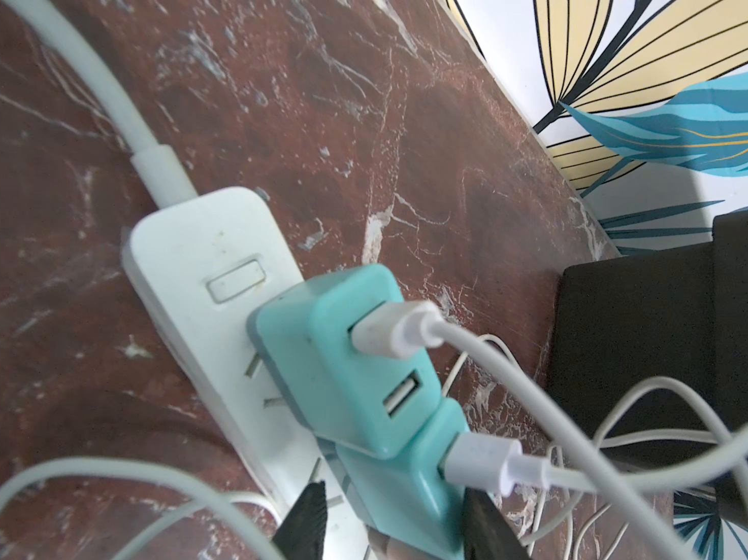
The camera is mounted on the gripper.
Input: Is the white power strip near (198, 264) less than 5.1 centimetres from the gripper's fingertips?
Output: No.
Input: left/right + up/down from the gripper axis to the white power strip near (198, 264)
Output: Left: 5.4 centimetres, up: 5.3 centimetres.
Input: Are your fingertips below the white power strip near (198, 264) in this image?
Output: Yes.
